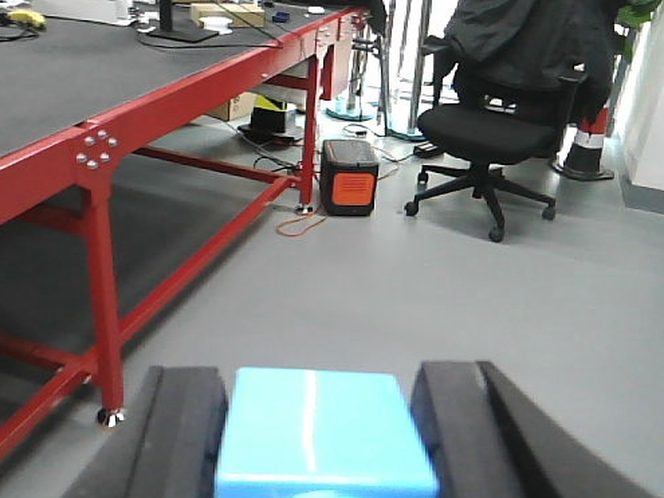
Could you tell me how far apart the light blue block at <325, 450> and the surface at <48, 263> really are? [centimeters] Round it. Spell it out.
Answer:
two hundred thirty-seven centimetres
How far into the scene is the surface at <364, 218>, counting from the camera? [centimeters] Round it. Spell it out.
Answer:
two hundred eighty-one centimetres
the surface at <570, 440> vs the surface at <55, 283>, which is further away
Answer:
the surface at <55, 283>
What's the camera's distance to the light blue block at <325, 450>? [centimeters] Round it. Spell it out.
Answer:
nine centimetres
For this image, determine the depth of the surface at <228, 365>. [centimeters] Round it. Spell it out.
Answer:
one hundred eighty-seven centimetres
Relative to the camera, is the surface at <48, 263> nearer than the surface at <471, 26>?
Answer:
yes
The surface at <250, 306> — depth? [centimeters] Round it. Spell it out.
Answer:
two hundred fourteen centimetres
Please give distance of the surface at <471, 26> from the surface at <250, 306>. [centimeters] Round it. Spell it out.
Answer:
one hundred fifty-seven centimetres
